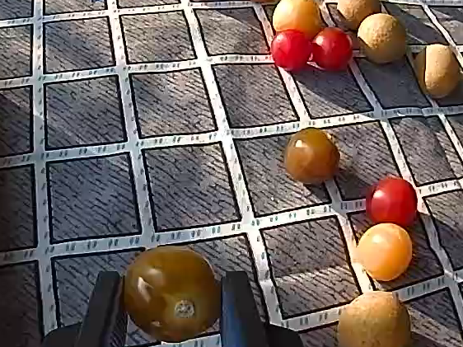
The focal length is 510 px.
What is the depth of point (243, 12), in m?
0.265
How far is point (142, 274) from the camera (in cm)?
11.4
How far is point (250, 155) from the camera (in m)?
0.213
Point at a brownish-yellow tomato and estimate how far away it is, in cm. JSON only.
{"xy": [170, 294], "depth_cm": 11.0}
